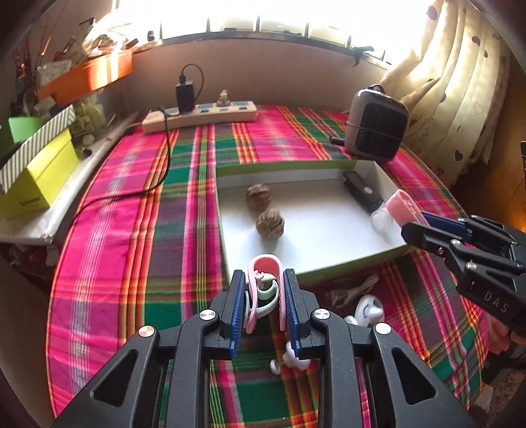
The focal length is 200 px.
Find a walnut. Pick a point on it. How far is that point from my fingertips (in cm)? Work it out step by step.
Where the fingertips would meet: pixel (262, 276), depth ≈ 13.1 cm
Walnut: pixel (269, 223), depth ≈ 19.0 cm
Forward = object depth - fingertip depth = 19.0 - 13.1 = 5.9 cm
Right of the fingertips ≈ 0.6 cm
Down from the fingertips ≈ -3.5 cm
Distance = √(forward² + right² + down²) = √(5.9² + 0.6² + (-3.5)²) = 6.9 cm
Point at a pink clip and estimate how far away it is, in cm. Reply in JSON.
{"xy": [400, 205], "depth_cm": 13.2}
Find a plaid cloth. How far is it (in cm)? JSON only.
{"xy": [143, 260], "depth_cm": 18.1}
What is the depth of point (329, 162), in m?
0.257
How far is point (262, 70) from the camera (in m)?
0.456
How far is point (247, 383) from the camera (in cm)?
12.3
